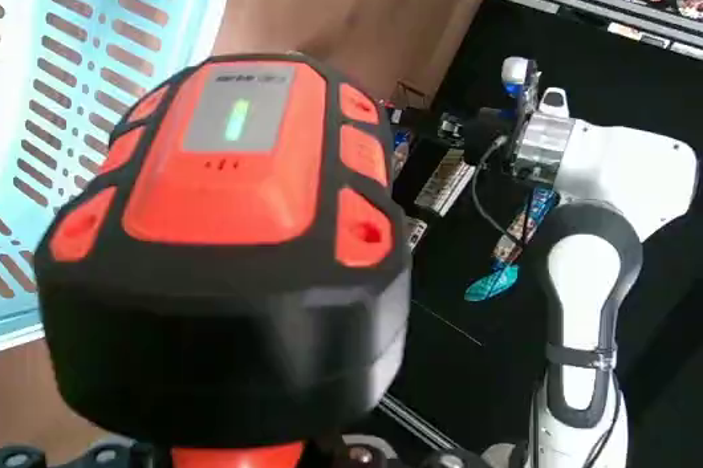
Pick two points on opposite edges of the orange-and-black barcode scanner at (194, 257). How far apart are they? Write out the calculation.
Actual size ≈ 5.7 cm
Edges: (38, 279), (402, 229)
Size in pixels = √((402 - 38)² + (279 - 229)²) = 367 px
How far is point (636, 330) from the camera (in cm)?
111.9
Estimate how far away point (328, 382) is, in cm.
7.7
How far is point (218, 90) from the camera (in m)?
0.107
